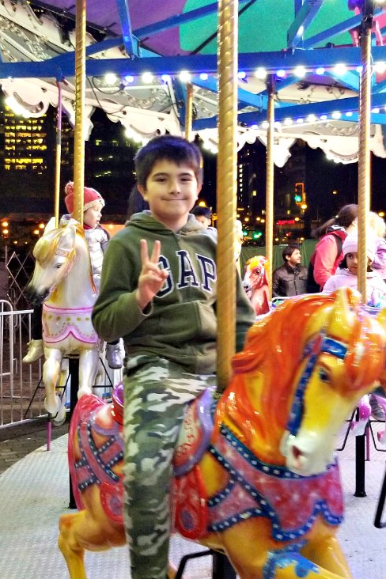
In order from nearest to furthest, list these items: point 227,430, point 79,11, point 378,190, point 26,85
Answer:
point 227,430 → point 79,11 → point 26,85 → point 378,190

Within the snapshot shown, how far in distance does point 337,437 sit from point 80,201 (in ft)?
8.54

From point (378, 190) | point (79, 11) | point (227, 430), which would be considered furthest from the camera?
point (378, 190)

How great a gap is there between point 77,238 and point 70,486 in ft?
4.46

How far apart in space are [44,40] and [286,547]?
5022mm

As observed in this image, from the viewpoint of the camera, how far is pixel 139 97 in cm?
620

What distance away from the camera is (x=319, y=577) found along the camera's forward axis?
121 cm

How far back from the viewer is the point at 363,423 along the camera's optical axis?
3.45 meters

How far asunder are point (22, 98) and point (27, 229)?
36.7ft

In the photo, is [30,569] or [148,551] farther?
[30,569]

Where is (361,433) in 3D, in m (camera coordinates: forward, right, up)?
(3.42, 0.88, -0.76)

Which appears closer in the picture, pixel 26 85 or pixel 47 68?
pixel 47 68

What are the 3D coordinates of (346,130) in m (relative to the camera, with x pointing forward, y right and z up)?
(7.24, 1.69, 1.74)

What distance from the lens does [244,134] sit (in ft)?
24.4

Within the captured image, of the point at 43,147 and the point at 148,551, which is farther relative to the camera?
the point at 43,147

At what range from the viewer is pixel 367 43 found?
316 cm

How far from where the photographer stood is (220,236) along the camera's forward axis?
152cm

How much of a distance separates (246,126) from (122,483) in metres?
5.52

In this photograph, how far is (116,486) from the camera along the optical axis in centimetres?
165

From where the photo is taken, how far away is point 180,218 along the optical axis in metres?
1.70

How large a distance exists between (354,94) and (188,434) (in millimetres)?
6181

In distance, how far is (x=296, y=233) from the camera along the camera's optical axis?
62.7 feet

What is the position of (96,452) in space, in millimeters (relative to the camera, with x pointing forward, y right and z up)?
(1698, -251, -422)
